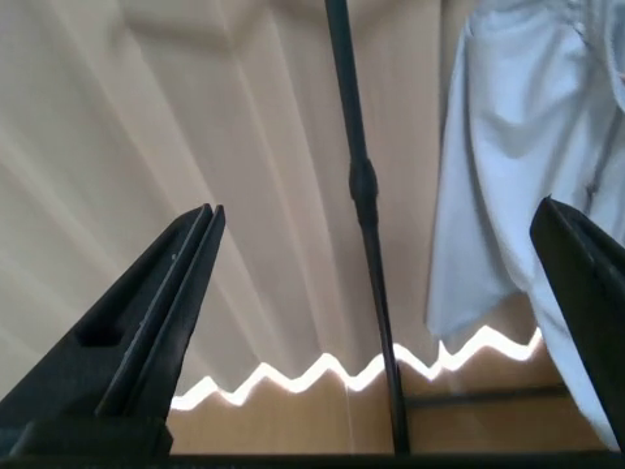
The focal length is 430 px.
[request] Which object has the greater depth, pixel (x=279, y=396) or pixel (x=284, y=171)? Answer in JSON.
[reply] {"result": "pixel (x=279, y=396)"}
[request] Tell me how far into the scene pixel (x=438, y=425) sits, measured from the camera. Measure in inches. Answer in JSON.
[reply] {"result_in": 42.0}
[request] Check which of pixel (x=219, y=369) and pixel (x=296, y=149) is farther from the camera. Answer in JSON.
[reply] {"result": "pixel (x=219, y=369)"}
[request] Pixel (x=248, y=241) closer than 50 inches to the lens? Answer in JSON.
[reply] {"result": true}
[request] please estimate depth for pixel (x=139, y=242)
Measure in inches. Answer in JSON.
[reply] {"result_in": 30.4}
